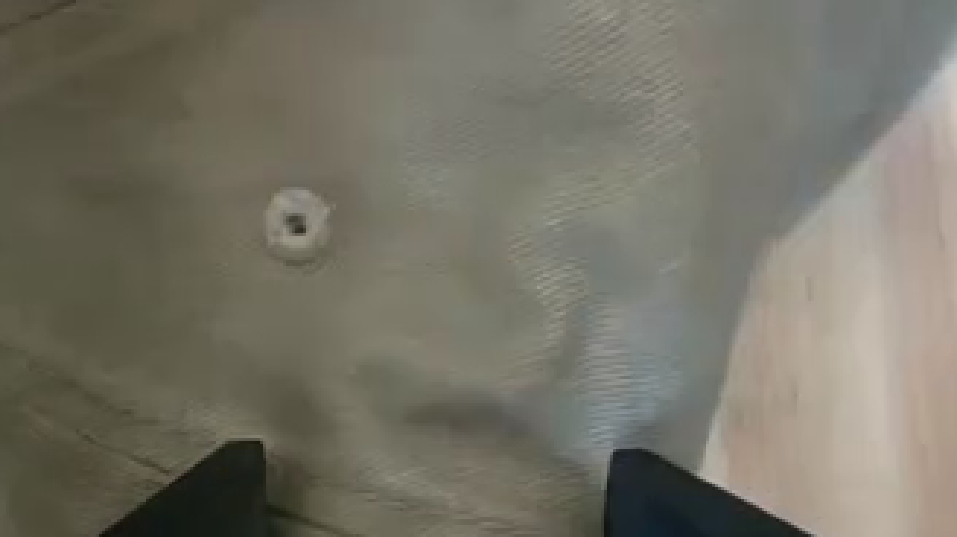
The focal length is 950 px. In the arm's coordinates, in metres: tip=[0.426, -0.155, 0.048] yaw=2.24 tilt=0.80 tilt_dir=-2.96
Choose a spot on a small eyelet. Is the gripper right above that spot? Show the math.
Small eyelet: pixel (296, 229)
Where the gripper would land: (443, 491)
Offset right in the picture ≈ -0.017 m
Offset up in the picture ≈ 0.034 m
Picture right, in the arm's axes = (cos(yaw), sin(yaw)) = (cos(2.24), sin(2.24)) = (-0.620, 0.784)
Picture up, in the arm's axes = (-sin(yaw), cos(yaw)) = (-0.784, -0.620)
Move = offset right × picture right + offset up × picture up = -0.017 × (-0.620, 0.784) + 0.034 × (-0.784, -0.620) = (-0.016, -0.034) m
Target = tip + move = (0.426, -0.155) + (-0.016, -0.034) = (0.410, -0.189) m
Distance to move = √((-0.016)² + (-0.034)²) = 0.038 m
Lined up (within 0.02 m)? 0.038 ≥ 0.02, so no
